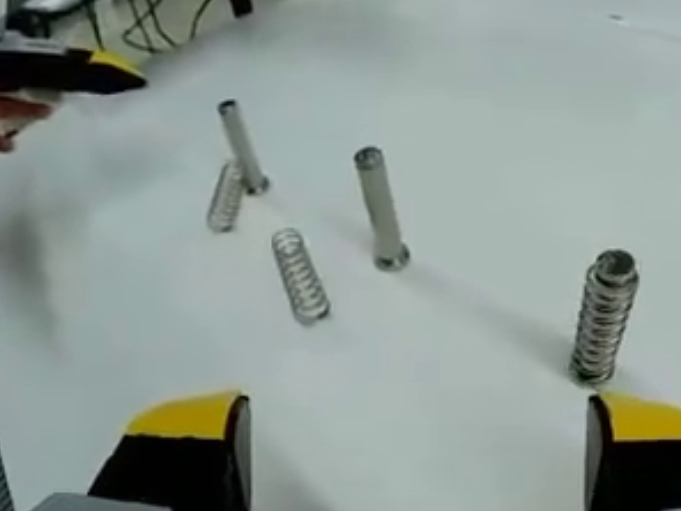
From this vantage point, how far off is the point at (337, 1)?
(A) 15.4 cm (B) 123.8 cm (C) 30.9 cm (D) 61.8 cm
D
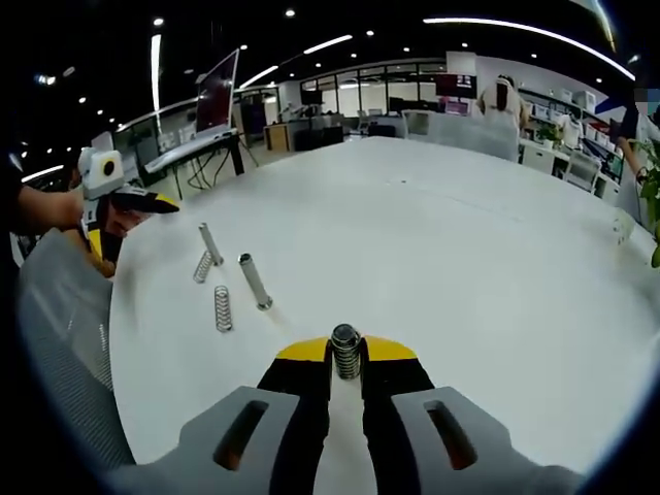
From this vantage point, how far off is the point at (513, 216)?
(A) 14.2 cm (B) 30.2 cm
B
